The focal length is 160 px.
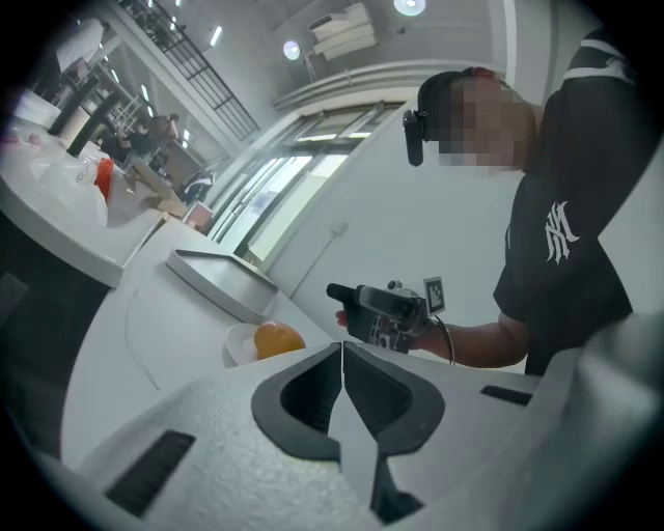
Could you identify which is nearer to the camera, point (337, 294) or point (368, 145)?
point (337, 294)

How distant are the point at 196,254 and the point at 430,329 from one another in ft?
1.855

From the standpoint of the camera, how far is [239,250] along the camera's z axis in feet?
5.819

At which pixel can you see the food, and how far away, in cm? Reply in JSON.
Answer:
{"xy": [277, 339], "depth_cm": 21.8}

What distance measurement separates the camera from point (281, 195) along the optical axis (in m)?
1.950

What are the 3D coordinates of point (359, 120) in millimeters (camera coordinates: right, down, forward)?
(478, -2848, 2424)

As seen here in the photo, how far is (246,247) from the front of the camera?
5.972 ft

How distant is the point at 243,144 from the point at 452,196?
17.195 ft

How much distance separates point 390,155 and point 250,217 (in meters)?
1.956

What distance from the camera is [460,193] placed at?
0.759m

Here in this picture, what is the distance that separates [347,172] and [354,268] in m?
0.875

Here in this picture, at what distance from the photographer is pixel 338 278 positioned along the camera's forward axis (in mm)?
844

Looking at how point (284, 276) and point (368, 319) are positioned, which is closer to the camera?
point (368, 319)

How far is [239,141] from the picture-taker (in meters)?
3.478

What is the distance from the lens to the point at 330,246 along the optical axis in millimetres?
951

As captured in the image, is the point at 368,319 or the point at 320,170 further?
the point at 320,170

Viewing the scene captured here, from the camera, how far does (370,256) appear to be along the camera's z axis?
32.50 inches

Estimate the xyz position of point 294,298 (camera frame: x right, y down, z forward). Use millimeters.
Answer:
(-242, 197, 894)
